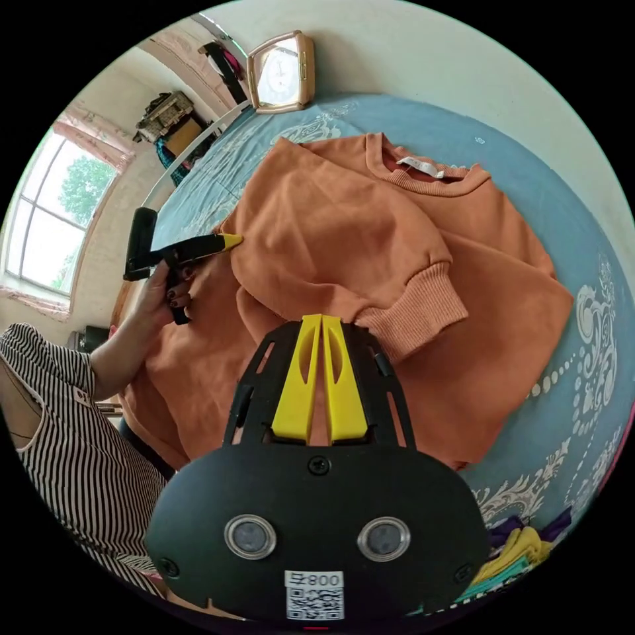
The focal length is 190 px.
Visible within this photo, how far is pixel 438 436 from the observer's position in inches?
5.58

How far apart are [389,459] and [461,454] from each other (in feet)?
0.511

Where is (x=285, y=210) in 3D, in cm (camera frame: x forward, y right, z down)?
(21.9, -4.7, -14.8)

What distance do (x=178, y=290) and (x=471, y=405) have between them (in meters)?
0.389

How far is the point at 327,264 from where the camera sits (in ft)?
0.655

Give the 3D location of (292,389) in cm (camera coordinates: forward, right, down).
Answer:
(7.3, -1.2, 2.7)

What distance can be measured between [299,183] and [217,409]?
34.5cm

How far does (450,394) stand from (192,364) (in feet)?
1.152

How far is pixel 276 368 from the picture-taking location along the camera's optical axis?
3.22 inches

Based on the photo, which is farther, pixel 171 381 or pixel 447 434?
pixel 171 381

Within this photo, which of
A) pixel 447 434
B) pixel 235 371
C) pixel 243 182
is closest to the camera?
pixel 447 434

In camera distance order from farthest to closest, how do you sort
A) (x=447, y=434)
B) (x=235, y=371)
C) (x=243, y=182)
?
(x=243, y=182), (x=235, y=371), (x=447, y=434)

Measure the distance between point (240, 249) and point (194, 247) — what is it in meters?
0.065

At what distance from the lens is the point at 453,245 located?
0.500 feet

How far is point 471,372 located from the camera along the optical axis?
142 mm

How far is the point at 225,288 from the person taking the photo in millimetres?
264

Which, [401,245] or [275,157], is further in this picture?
[275,157]

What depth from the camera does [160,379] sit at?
273 millimetres

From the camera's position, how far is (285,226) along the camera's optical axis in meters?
0.213

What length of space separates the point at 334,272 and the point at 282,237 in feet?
0.267

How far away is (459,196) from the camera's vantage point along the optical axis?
166 mm

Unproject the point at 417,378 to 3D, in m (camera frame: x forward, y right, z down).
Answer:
(0.162, 0.094, 0.055)

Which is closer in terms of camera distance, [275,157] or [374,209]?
[374,209]
